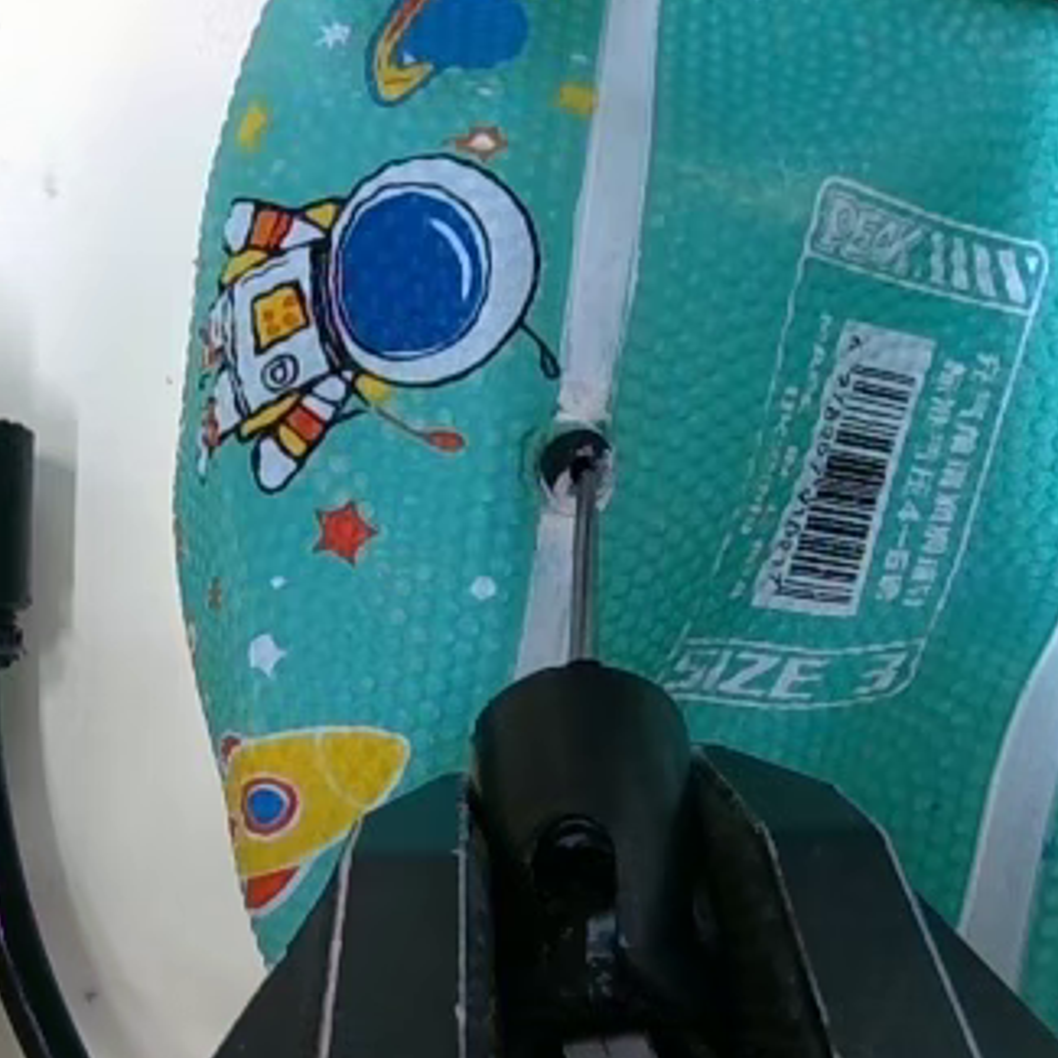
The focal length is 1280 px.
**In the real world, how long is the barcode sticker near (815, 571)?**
0.028m

